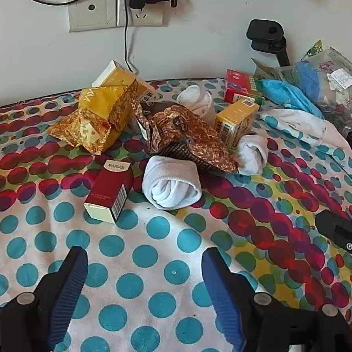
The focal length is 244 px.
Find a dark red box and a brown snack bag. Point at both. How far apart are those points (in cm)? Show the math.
Dark red box: at (107, 189), depth ≈ 23.9 cm
Brown snack bag: at (187, 137), depth ≈ 25.6 cm
Difference across the image ≈ 9.9 cm
Depth difference = 25.6 - 23.9 = 1.7 cm
Straight-line distance = √(difference across the image² + depth difference²) = √(9.9² + 1.7²) = 10.0 cm
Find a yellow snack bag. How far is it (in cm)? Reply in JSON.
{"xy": [96, 118], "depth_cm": 29.0}
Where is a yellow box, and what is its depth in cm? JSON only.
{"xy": [236, 120], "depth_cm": 29.1}
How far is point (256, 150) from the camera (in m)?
0.274
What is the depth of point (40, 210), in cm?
25.3
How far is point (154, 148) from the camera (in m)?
0.263
